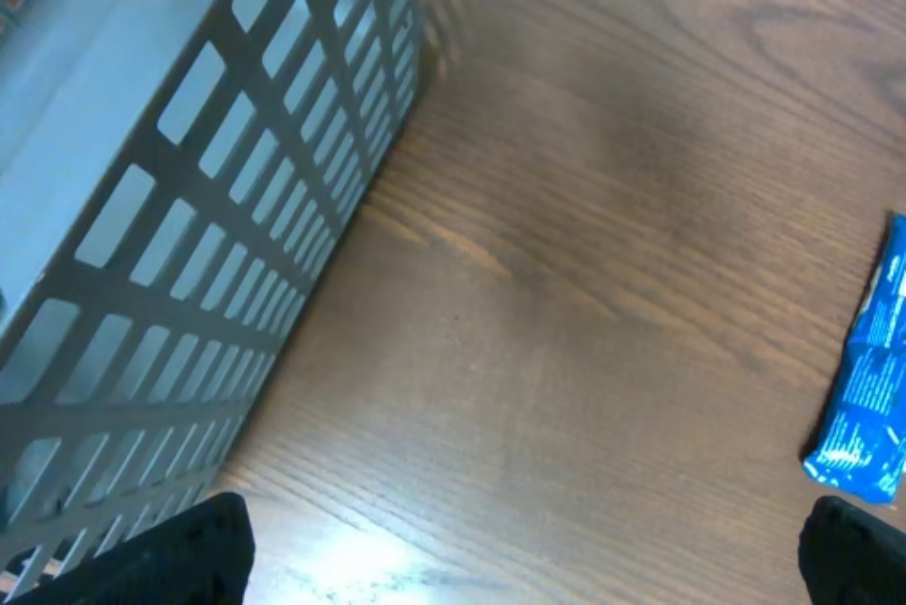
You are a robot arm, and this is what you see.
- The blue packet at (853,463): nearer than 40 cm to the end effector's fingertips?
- Yes.
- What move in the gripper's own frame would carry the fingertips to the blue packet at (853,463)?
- Right by 20.9 cm; down by 16.7 cm; forward by 21.7 cm.
